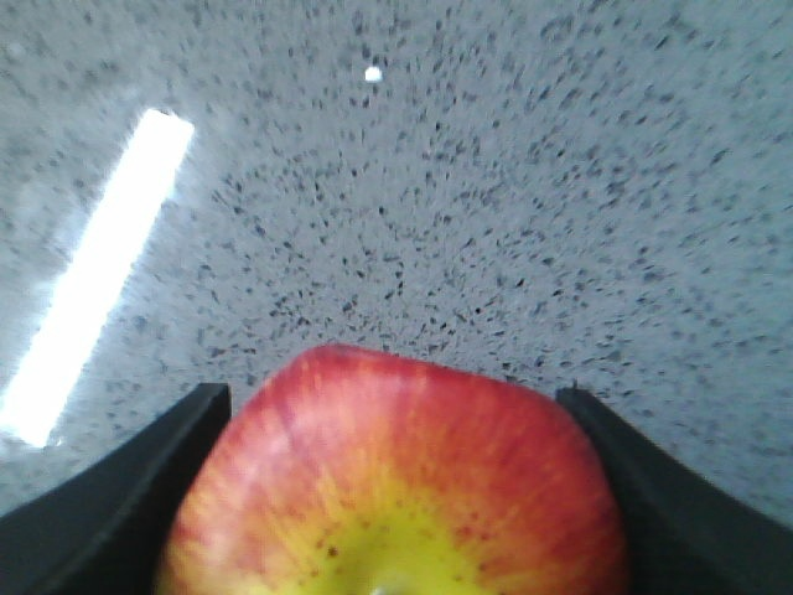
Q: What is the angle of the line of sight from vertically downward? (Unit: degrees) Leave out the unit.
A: 9
